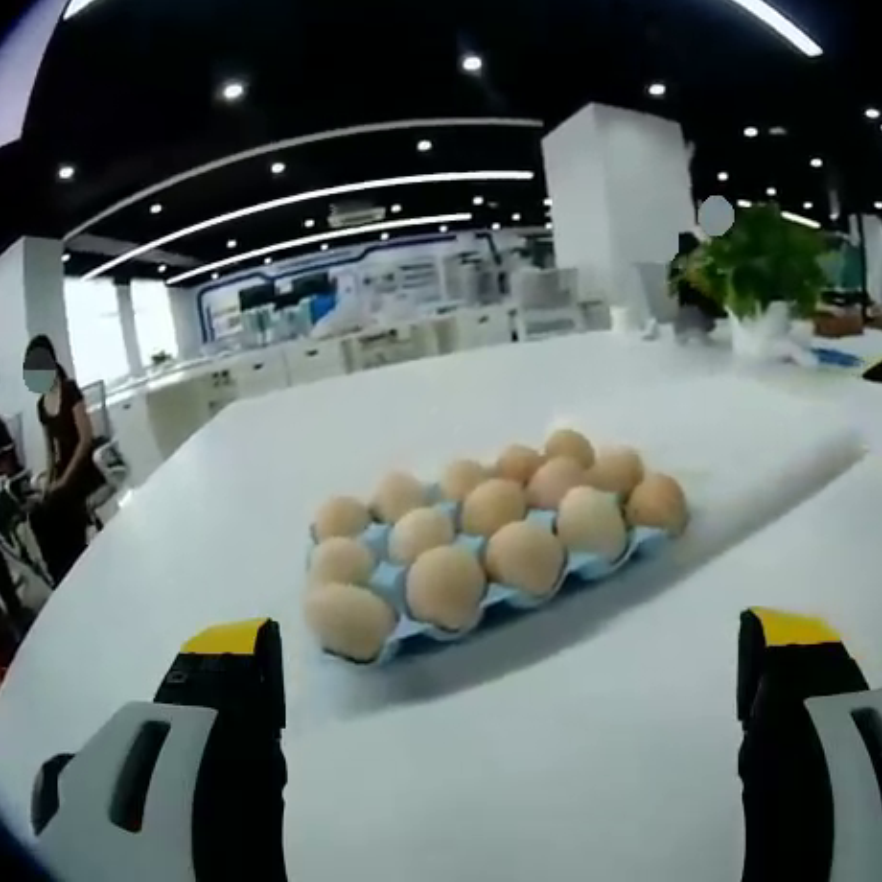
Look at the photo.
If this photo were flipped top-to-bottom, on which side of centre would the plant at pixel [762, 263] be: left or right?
right
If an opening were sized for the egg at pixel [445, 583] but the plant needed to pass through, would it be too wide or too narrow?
too narrow
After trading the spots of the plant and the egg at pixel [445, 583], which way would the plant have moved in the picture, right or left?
left
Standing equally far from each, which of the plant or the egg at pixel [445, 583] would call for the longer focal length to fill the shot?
the egg
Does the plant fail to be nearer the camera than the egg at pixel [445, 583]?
yes
